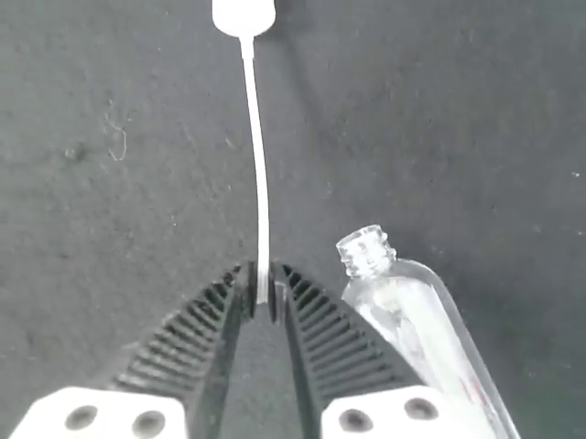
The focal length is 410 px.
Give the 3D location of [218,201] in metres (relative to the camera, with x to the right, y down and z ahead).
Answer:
(-0.029, -0.005, 0.176)

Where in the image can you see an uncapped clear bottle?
(417,315)

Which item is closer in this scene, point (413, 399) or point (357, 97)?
point (413, 399)

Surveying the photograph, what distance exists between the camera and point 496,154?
16.6 centimetres

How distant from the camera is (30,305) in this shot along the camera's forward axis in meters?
0.189

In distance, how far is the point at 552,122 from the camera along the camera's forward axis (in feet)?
0.534

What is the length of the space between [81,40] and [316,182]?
11.5 cm

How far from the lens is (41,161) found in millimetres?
181

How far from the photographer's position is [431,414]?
7.6 centimetres

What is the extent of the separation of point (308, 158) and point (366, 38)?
0.171ft

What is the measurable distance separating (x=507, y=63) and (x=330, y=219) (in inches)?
3.60

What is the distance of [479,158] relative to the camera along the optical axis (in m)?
0.166

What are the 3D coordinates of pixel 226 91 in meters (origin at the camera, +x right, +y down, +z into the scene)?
(-0.025, -0.051, 0.171)

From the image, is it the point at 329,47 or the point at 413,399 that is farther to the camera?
the point at 329,47

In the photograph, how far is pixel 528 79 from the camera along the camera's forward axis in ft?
0.530

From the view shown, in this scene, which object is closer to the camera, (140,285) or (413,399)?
(413,399)

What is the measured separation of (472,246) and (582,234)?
0.141 ft

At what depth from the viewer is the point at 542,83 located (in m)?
0.161
